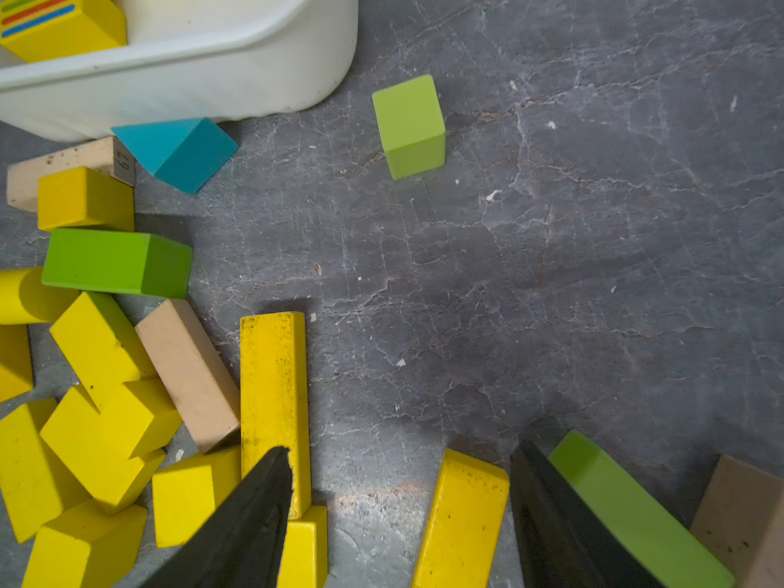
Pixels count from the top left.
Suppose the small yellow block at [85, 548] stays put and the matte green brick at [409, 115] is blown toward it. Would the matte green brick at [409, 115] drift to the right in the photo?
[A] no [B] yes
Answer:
[A]
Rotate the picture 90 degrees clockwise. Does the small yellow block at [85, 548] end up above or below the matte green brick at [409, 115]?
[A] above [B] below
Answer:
[A]
